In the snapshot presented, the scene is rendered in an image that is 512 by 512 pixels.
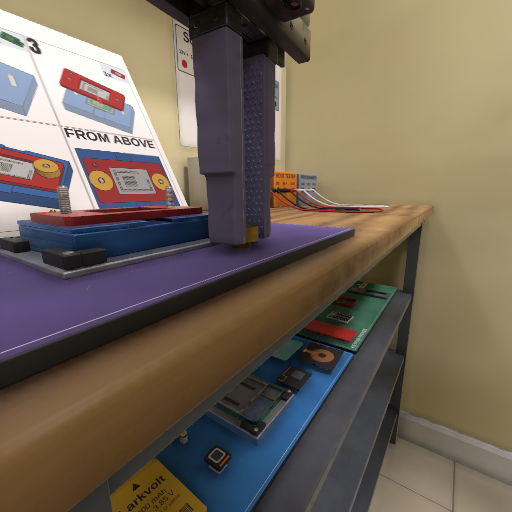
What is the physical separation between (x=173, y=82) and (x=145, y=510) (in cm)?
73.1

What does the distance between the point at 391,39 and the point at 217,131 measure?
93.6cm

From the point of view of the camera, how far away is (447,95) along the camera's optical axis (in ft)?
2.517

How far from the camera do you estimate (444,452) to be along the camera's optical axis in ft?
3.048

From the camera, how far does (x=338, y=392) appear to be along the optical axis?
17.62 inches

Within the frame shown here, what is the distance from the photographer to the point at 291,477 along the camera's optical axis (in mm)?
316

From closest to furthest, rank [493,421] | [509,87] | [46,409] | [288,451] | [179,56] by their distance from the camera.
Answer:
1. [46,409]
2. [288,451]
3. [179,56]
4. [509,87]
5. [493,421]

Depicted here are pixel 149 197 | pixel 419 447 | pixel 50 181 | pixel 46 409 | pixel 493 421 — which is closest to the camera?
pixel 46 409

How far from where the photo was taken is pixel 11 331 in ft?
0.277

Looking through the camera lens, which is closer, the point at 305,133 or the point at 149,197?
the point at 149,197

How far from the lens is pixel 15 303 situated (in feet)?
0.346

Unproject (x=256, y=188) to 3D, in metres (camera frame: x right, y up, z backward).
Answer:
(0.000, 0.048, -0.205)

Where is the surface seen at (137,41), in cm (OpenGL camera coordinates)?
(-23.2, 42.0, -56.4)

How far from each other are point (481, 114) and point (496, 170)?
0.148 m

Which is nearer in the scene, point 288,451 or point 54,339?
point 54,339

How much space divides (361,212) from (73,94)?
1.652 ft

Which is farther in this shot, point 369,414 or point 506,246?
point 506,246

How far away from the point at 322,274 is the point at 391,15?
988mm

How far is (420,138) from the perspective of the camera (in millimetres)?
820

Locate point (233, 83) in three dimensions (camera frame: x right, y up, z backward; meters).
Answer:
(-0.013, 0.096, -0.161)

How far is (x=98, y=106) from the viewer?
403 mm

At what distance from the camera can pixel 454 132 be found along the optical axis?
0.773 m

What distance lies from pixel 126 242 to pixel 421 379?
3.517 ft
